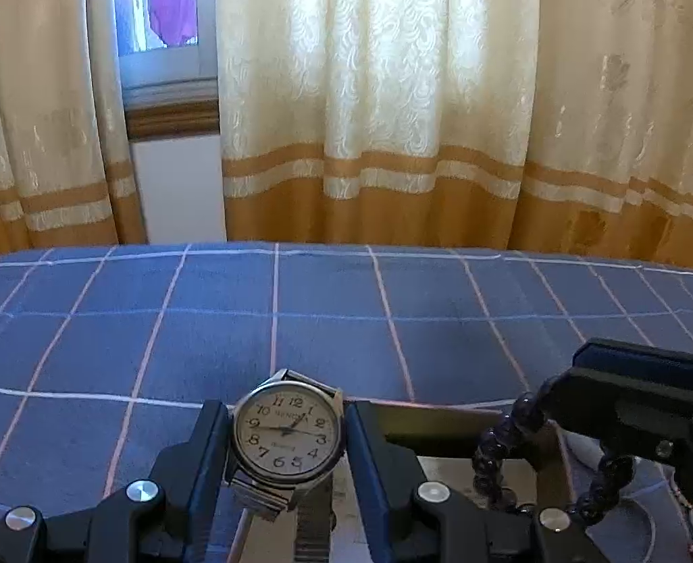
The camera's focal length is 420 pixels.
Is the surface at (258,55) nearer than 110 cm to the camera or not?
Yes.
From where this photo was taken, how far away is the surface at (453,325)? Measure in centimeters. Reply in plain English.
About 32.8 cm.
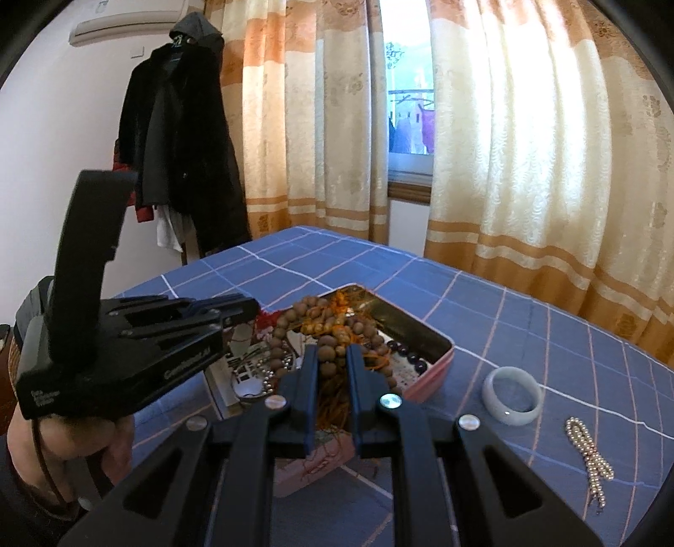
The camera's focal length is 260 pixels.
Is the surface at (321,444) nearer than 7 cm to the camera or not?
No.
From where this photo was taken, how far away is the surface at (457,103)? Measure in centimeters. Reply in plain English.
About 51.4 cm.
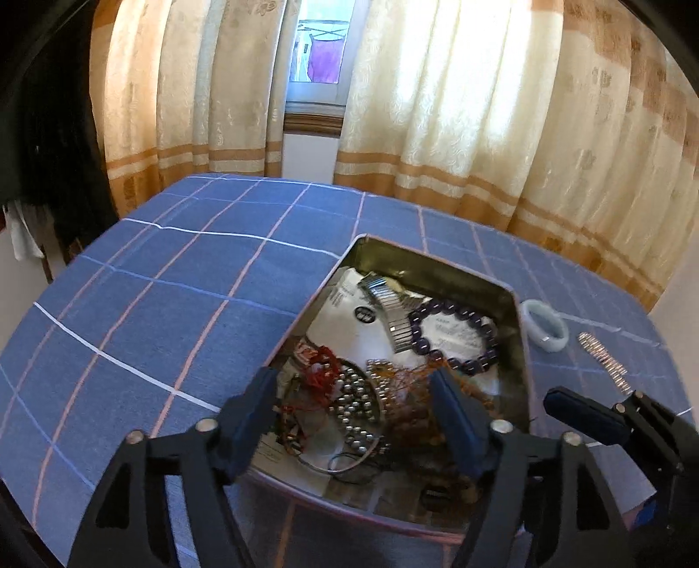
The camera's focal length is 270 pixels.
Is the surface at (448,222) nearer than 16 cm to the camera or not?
No.
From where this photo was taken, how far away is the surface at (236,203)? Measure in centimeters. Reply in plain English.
About 33.1 cm.
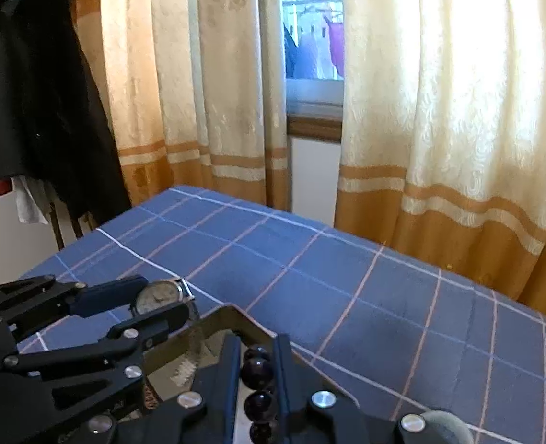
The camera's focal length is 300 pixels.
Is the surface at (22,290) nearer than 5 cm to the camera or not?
No.
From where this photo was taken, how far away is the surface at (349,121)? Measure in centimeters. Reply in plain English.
About 62.9 cm.
